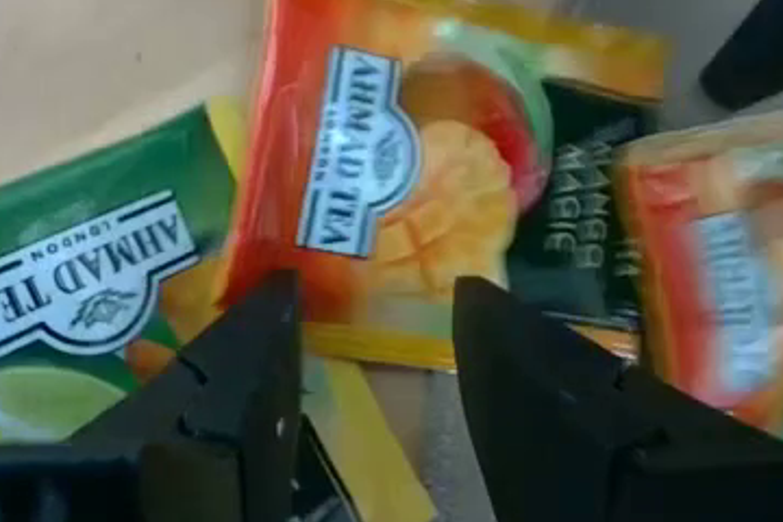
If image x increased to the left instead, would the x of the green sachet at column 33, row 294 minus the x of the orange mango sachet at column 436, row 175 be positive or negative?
positive
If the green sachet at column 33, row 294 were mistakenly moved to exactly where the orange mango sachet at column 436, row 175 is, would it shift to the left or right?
right
